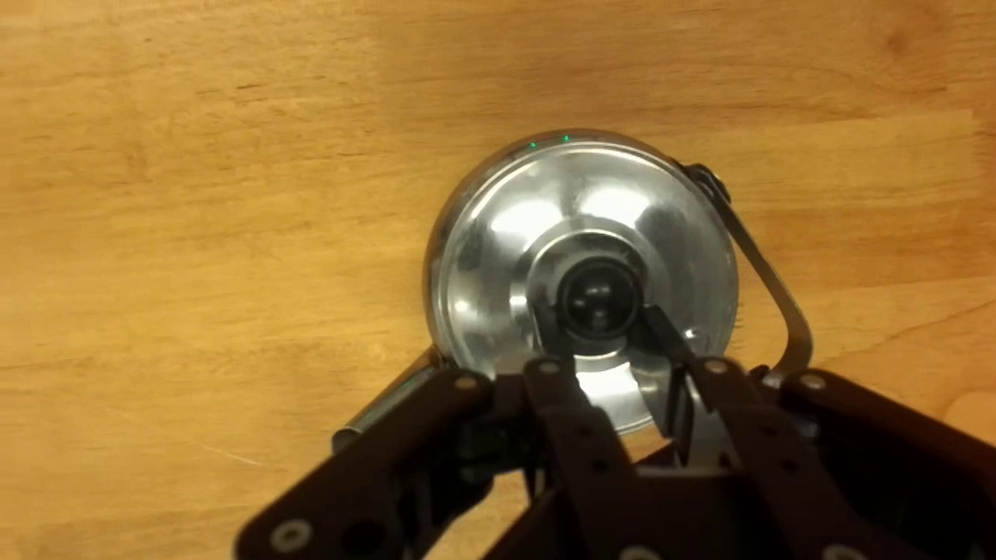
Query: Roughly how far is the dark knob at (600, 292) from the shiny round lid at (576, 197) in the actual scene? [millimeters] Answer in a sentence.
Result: A straight line from the dark knob at (600, 292) to the shiny round lid at (576, 197) would be 32 mm long.
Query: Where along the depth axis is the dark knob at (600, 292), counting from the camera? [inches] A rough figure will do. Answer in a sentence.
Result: Measured from the camera, the dark knob at (600, 292) is 7 in away.
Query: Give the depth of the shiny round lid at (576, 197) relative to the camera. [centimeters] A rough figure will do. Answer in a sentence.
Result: Looking through the camera, the shiny round lid at (576, 197) is about 18 cm away.
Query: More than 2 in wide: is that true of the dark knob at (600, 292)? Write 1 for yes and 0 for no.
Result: 0
